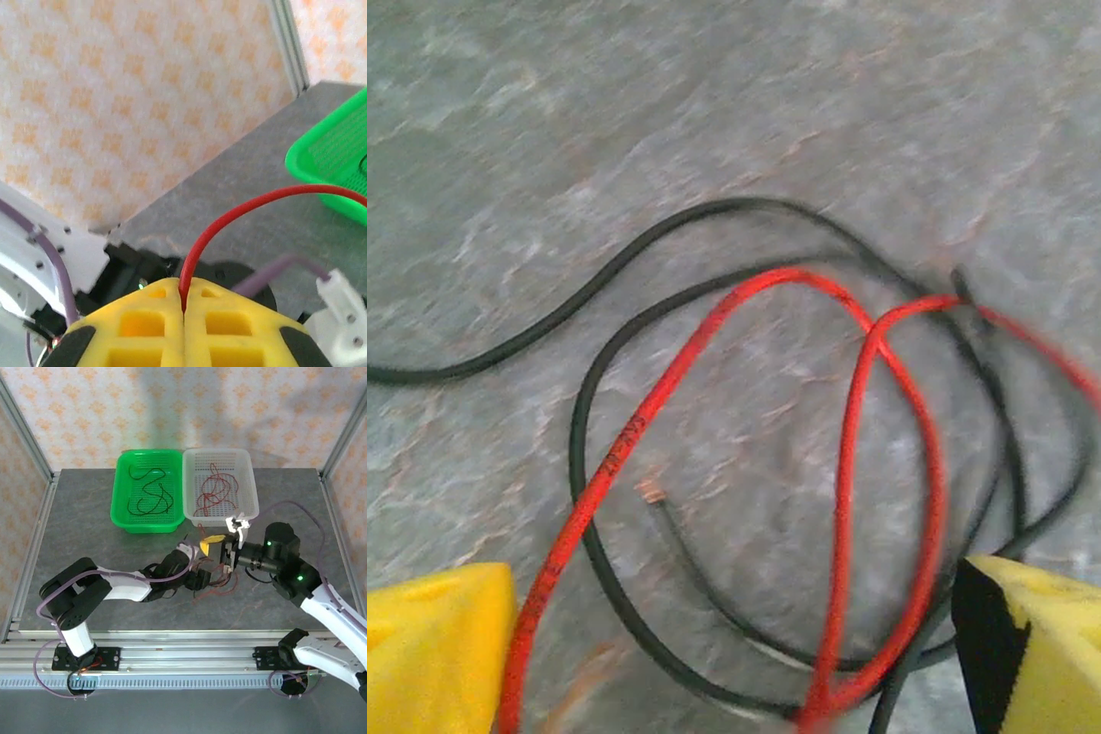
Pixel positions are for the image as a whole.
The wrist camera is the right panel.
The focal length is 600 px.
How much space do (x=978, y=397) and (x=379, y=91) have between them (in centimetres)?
17.4

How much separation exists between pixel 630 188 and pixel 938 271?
0.309ft

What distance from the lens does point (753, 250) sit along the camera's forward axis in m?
0.162

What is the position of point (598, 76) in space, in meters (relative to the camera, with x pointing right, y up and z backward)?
(-0.038, 0.081, -0.167)

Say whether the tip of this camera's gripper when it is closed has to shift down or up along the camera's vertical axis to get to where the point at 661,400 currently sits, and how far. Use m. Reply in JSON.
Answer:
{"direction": "up", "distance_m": 0.027}

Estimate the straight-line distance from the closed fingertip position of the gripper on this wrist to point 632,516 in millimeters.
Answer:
38

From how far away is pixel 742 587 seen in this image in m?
0.128

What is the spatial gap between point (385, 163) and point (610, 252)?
5.5cm

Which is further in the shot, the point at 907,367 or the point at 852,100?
the point at 852,100

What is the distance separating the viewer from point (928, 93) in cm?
21.4

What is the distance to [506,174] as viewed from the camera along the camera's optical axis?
0.145m

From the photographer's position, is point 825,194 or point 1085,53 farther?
point 1085,53

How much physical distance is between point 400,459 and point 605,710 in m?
0.062

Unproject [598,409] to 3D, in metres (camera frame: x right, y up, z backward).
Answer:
(-0.030, -0.009, -0.132)

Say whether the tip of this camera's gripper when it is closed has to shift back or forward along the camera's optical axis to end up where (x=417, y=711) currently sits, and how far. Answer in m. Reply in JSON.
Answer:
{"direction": "back", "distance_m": 0.026}

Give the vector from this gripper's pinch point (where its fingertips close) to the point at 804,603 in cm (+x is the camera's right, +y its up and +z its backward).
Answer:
(1.6, -1.7, -3.8)

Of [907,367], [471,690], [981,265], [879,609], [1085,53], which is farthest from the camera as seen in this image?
[1085,53]

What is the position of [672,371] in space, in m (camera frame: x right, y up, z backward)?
(-0.014, -0.001, -0.141)

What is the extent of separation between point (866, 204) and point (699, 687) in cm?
13.8

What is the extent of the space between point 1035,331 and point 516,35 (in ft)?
0.572

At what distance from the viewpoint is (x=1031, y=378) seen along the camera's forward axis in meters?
0.179

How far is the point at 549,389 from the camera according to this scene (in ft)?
0.425

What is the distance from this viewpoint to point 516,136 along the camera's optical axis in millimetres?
150

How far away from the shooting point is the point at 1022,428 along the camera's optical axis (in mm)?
171

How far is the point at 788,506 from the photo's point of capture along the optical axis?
0.138 m

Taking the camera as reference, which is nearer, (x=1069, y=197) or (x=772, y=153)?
(x=772, y=153)

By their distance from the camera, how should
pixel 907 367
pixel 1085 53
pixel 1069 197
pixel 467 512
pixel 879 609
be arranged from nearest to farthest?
pixel 467 512
pixel 879 609
pixel 907 367
pixel 1069 197
pixel 1085 53
